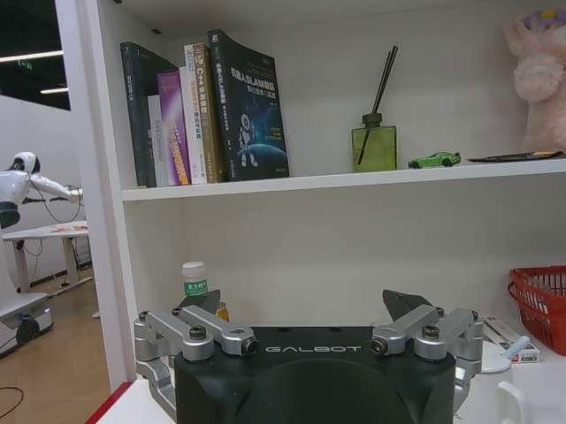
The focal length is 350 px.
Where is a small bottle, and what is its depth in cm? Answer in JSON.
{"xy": [193, 269], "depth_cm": 62.1}
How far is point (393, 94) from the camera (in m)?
0.730
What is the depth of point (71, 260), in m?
3.891
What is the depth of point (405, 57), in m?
0.716
